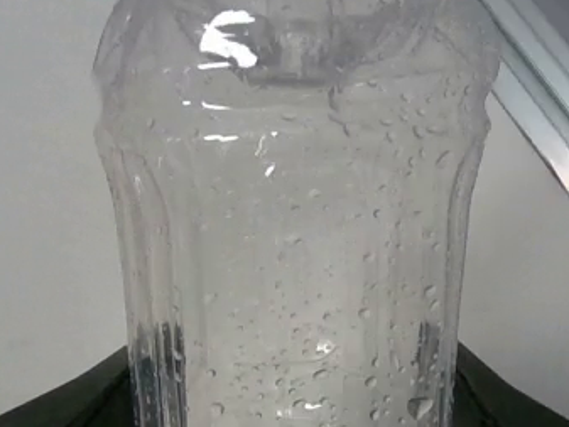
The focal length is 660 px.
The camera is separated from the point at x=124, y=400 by 4.2 inches.
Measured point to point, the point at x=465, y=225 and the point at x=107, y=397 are 8.5 inches apart.
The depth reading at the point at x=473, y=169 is 11.4 inches.
